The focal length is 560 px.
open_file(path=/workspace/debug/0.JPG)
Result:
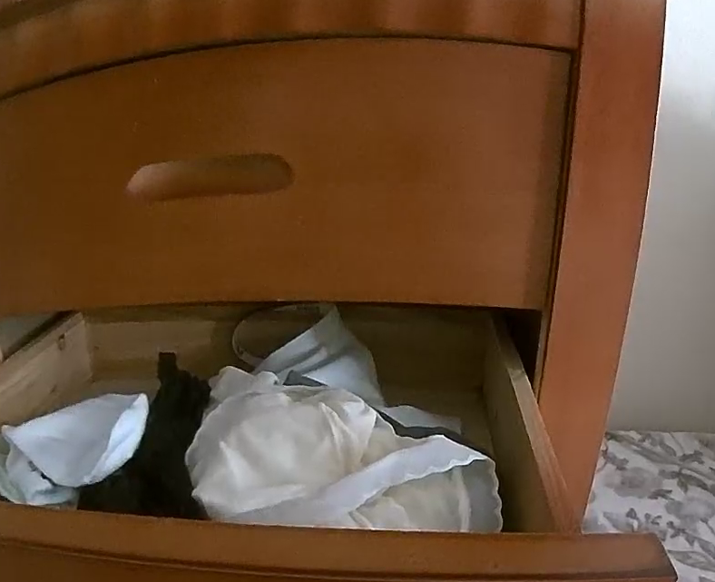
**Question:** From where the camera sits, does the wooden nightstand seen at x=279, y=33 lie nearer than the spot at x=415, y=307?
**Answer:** Yes

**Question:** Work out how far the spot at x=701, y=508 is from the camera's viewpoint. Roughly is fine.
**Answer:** Around 51 cm

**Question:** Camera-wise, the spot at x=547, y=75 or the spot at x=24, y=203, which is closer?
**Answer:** The spot at x=547, y=75

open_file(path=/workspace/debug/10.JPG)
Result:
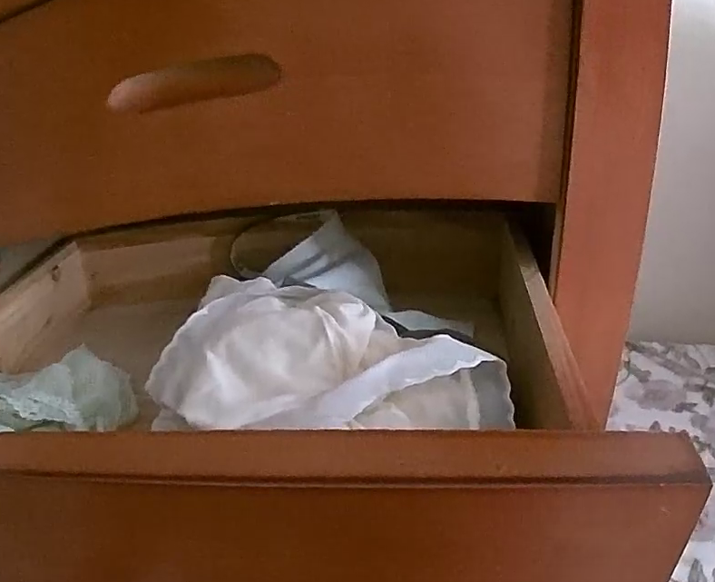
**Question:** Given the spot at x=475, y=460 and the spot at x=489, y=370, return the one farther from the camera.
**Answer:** The spot at x=489, y=370

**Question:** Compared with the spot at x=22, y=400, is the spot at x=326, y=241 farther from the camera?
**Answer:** Yes

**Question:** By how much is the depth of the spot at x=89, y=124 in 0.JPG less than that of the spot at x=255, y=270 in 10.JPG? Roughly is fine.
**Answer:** 10 cm

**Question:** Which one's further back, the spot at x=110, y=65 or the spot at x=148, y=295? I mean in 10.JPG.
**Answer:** The spot at x=148, y=295

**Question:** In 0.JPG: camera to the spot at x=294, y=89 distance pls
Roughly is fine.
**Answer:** Around 29 cm

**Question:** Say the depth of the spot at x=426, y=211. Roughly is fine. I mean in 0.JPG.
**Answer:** Around 30 cm

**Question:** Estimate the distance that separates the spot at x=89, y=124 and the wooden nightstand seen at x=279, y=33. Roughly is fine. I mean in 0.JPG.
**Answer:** Around 12 cm

